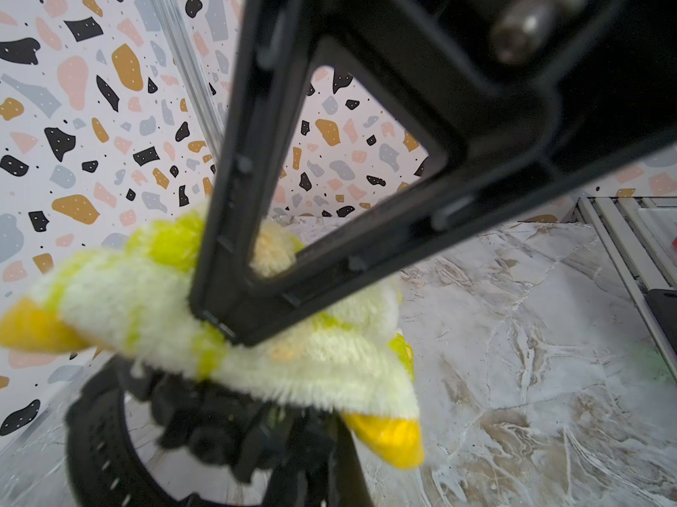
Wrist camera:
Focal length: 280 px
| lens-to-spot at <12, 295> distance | 343 mm |
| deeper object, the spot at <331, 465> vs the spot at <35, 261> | the spot at <35, 261> |
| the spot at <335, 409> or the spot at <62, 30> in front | the spot at <335, 409> |
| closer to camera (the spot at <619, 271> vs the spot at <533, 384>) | the spot at <533, 384> |
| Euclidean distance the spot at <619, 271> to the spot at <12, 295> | 830 mm |
